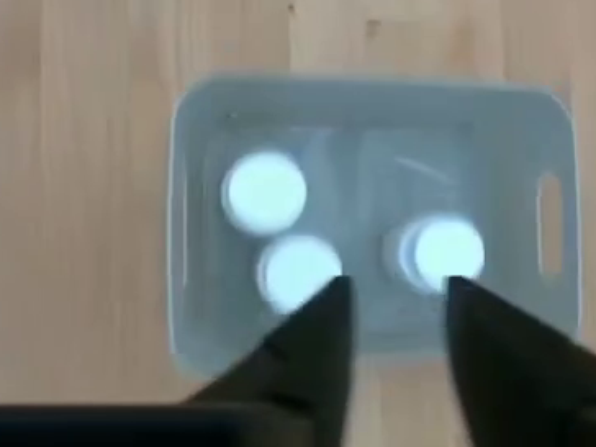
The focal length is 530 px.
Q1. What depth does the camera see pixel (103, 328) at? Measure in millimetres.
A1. About 294 millimetres.

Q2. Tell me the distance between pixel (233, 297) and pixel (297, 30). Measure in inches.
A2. About 6.2 inches.

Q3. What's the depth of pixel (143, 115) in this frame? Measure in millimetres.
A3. About 296 millimetres.

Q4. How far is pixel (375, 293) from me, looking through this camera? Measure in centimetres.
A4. About 31.2 centimetres.

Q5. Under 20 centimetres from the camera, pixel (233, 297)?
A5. No.

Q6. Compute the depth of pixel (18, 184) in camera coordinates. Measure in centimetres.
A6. About 28.8 centimetres.

